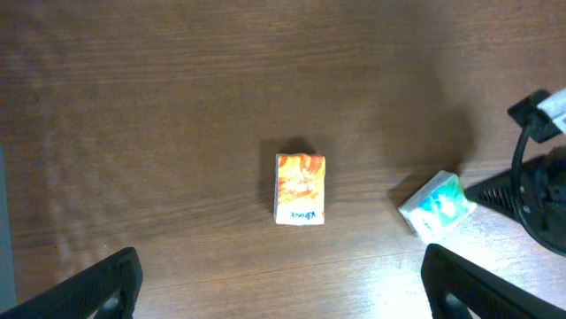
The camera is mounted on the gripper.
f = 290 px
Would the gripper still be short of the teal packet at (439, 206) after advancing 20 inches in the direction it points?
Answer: No.
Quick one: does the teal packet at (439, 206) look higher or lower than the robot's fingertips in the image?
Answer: The teal packet at (439, 206) is higher in the image.
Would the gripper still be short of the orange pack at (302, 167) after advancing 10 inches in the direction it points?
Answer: No.
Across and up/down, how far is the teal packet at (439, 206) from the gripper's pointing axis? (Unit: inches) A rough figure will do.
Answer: In the gripper's own frame, pointing the fingers straight at the teal packet at (439, 206) calls for a shift of 7 inches to the right and 5 inches down.
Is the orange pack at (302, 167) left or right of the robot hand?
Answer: Right.
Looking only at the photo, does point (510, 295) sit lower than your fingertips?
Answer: Yes.
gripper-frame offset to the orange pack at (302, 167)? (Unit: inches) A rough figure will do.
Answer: 1 inch to the right; 3 inches down; 8 inches forward.
